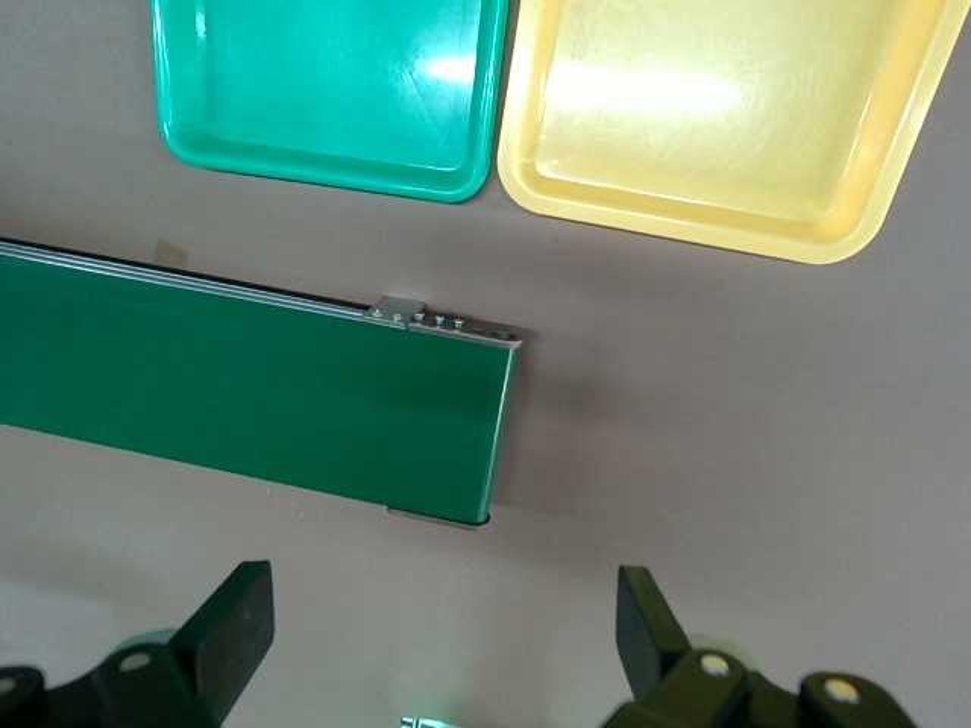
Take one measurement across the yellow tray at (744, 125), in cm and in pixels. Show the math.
True size: about 26.7 cm
Opposite edges: (502, 131), (918, 131)
Size in pixels = 918 - 502 = 416 px
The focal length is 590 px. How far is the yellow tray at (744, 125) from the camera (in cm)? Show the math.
Depth = focal length * true size / size in pixels = 590 * 26.7 / 416 = 37.9 cm
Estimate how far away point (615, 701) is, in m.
0.60
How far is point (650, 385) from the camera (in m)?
0.48
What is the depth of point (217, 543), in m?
0.60
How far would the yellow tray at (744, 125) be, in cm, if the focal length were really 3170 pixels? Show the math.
Depth = focal length * true size / size in pixels = 3170 * 26.7 / 416 = 203.5 cm
